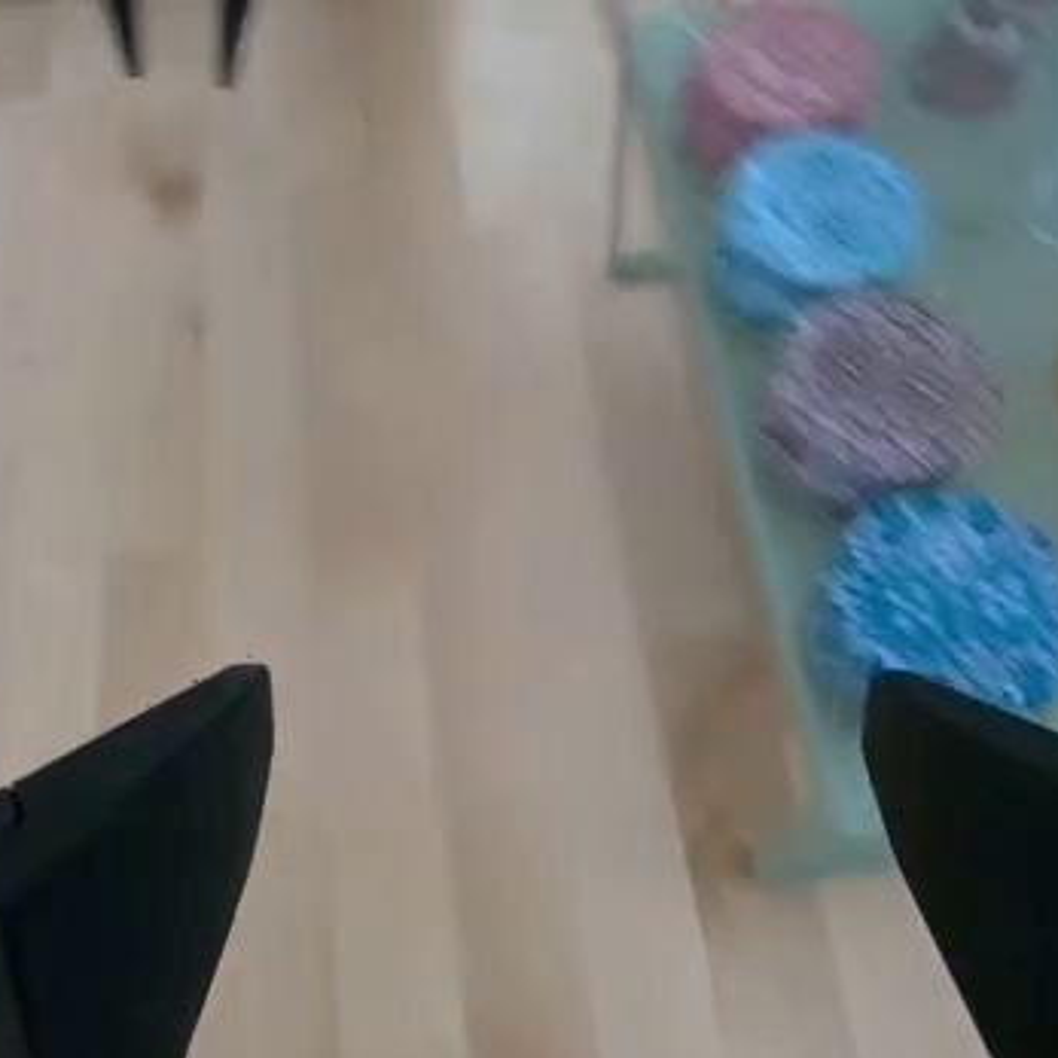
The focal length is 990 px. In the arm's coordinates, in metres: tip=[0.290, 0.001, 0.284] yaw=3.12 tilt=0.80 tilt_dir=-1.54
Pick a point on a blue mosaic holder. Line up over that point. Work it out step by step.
Blue mosaic holder: at (818, 211)
Spot straight below the gripper: (556, 920)
Gap right in the picture ≈ 0.079 m
Gap up in the picture ≈ 0.184 m
Picture right, in the arm's axes = (cos(yaw), sin(yaw)) = (cos(3.12), sin(3.12)) = (-1.000, 0.022)
Picture up, in the arm's axes = (-sin(yaw), cos(yaw)) = (-0.022, -1.000)
Move = gap right × picture right + gap up × picture up = 0.079 × (-1.000, 0.022) + 0.184 × (-0.022, -1.000) = (-0.083, -0.182) m
Goal = tip + move = (0.290, 0.001) + (-0.083, -0.182) = (0.207, -0.181) m
Distance to move = √((-0.083)² + (-0.182)²) = 0.200 m
Lined up already (within 0.02 m)? 0.200 ≥ 0.02, so no
